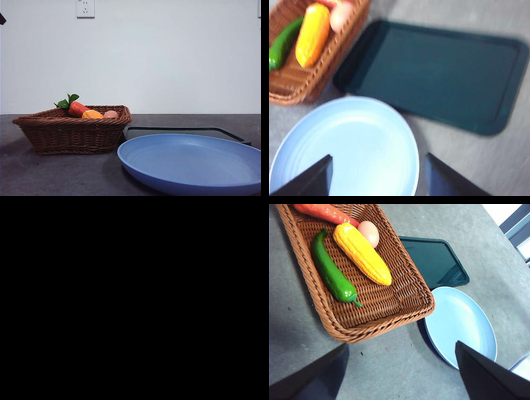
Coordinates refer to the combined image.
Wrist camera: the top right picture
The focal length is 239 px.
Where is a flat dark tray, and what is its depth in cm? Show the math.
Pixel: (438, 72)
Edges: (355, 44), (518, 92)
Span in pixels = sqrt((518 - 355)**2 + (92 - 44)**2) = 170 px
Physical span ~ 27.3 cm
Depth = focal length * physical span / span in pixels = 239 * 27.3 / 170 = 38.4 cm
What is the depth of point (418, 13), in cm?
43.9
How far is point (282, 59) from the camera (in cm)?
44.1
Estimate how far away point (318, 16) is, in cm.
42.7
